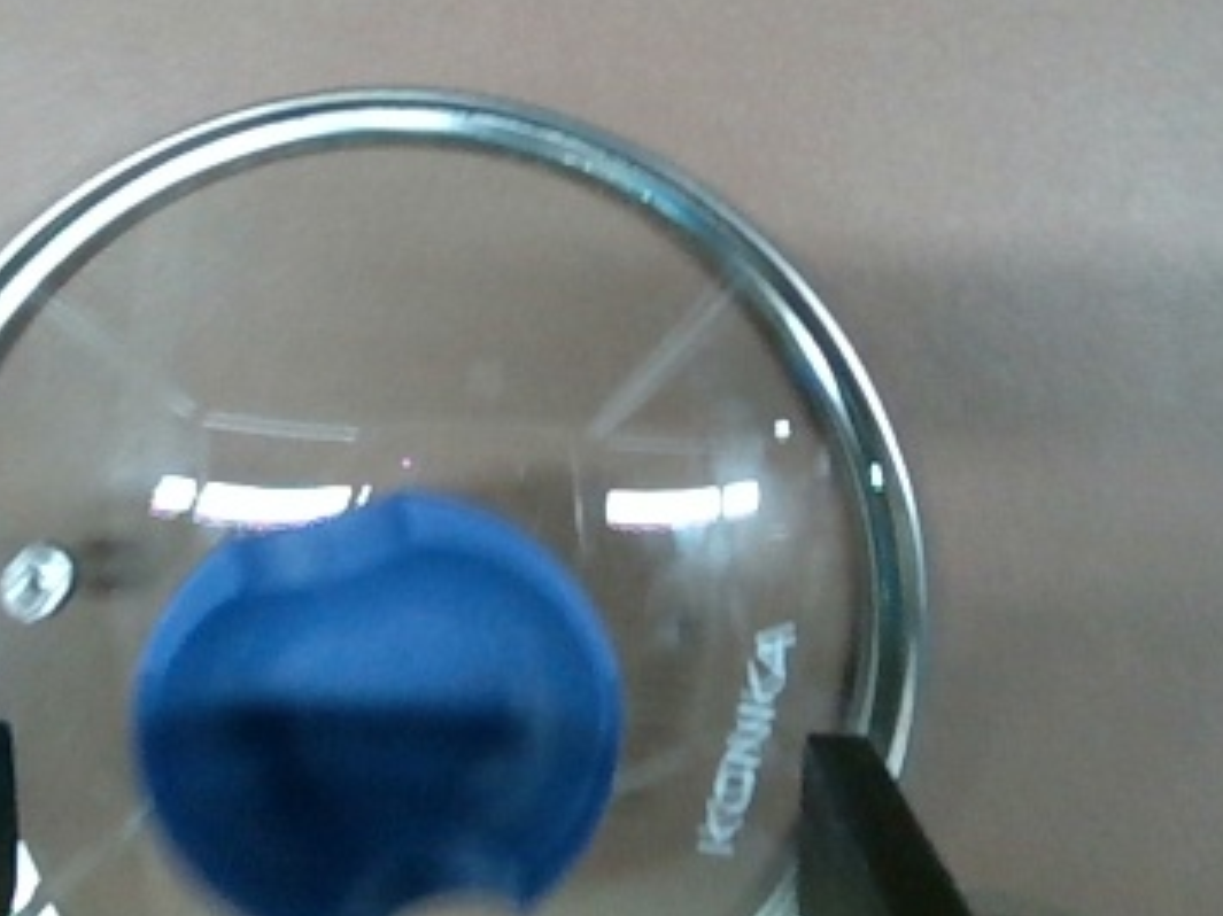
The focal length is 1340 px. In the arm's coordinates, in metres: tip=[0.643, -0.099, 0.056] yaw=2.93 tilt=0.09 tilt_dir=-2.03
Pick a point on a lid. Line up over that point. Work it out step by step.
Lid: at (401, 511)
Where the gripper would land: (411, 790)
Error right in the picture ≈ -0.001 m
Error up in the picture ≈ 0.035 m
Picture right, in the arm's axes = (cos(yaw), sin(yaw)) = (cos(2.93), sin(2.93)) = (-0.978, 0.210)
Picture up, in the arm's axes = (-sin(yaw), cos(yaw)) = (-0.210, -0.978)
Move = error right · picture right + error up · picture up = -0.001 · (-0.978, 0.210) + 0.035 · (-0.210, -0.978) = (-0.006, -0.034) m
Target = tip + move = (0.643, -0.099) + (-0.006, -0.034) = (0.637, -0.133) m
Length of the move = √((-0.006)² + (-0.034)²) = 0.035 m
Lined up to begin with (within 0.02 m)? 0.035 ≥ 0.02, so no
